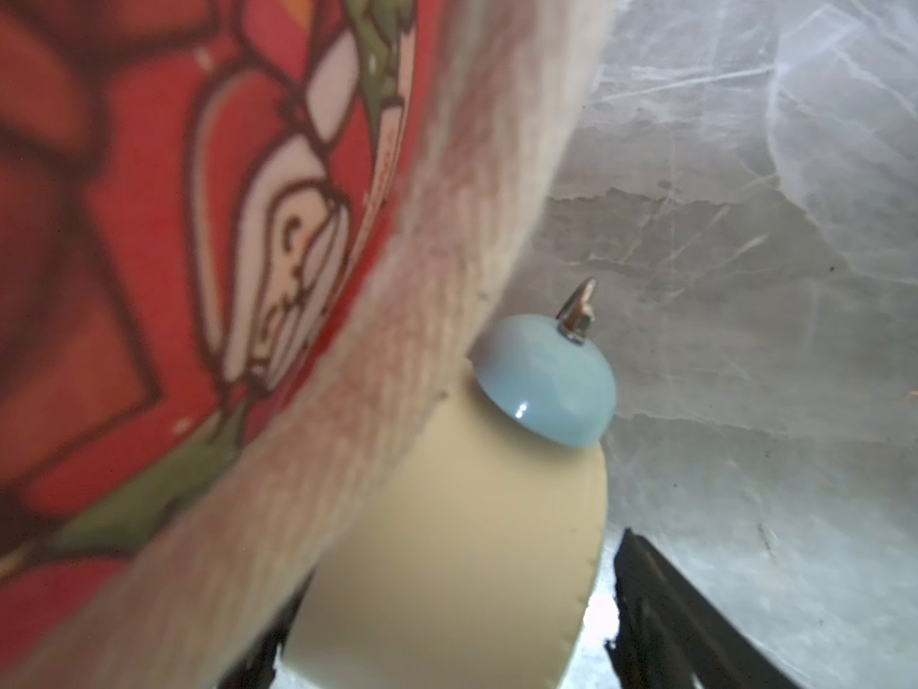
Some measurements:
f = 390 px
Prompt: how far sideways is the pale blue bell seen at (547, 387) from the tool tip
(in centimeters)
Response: right by 2.0 centimeters

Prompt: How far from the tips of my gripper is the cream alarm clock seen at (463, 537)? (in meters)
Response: ~0.028 meters

